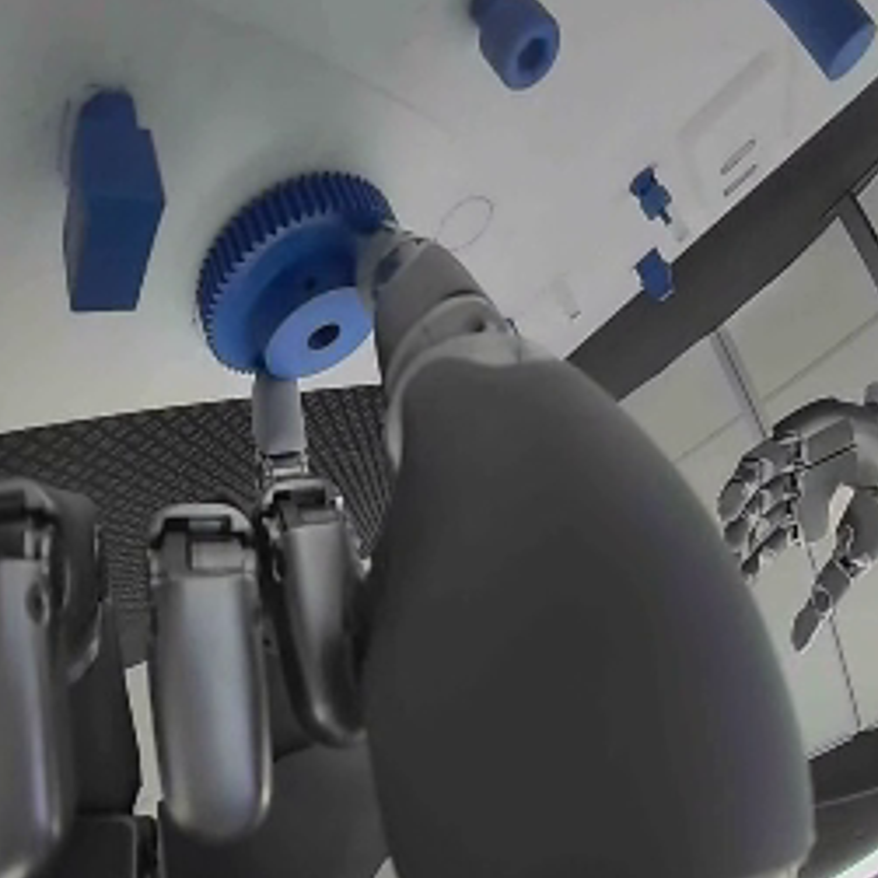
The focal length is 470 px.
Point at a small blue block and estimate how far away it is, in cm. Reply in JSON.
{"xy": [113, 218], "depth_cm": 6.0}
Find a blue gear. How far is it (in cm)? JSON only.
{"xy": [274, 292], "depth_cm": 11.5}
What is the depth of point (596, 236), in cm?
22.1
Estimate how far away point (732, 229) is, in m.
0.355
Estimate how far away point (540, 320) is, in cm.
28.7
